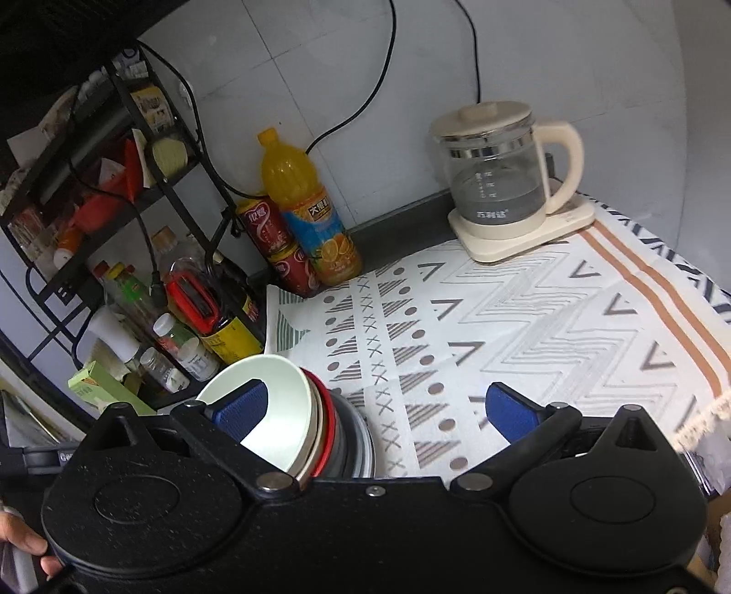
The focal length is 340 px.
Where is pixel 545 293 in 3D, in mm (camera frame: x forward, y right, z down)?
(397, 218, -11)

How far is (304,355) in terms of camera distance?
49.0 centimetres

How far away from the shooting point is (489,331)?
392 millimetres

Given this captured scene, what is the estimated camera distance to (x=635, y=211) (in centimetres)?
69.0

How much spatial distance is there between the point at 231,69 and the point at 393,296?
44.4 cm

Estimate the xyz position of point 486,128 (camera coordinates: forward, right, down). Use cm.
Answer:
(36.0, 13.5, -21.0)

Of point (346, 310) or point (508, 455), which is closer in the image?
point (508, 455)

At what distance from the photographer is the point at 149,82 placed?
354 mm

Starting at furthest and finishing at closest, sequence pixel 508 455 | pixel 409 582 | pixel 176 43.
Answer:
1. pixel 176 43
2. pixel 508 455
3. pixel 409 582

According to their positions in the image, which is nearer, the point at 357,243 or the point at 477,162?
the point at 477,162

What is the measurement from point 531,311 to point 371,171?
1.154ft

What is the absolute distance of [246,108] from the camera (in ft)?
1.476

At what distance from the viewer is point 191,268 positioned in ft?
1.359

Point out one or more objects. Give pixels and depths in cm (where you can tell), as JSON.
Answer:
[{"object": "green bowl", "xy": [274, 402]}, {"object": "cloth", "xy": [526, 320], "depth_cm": 38.2}]

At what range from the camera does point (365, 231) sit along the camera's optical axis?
606mm

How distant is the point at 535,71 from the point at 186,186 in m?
0.654

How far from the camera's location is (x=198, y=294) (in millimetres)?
430

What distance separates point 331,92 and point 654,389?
23.05 inches
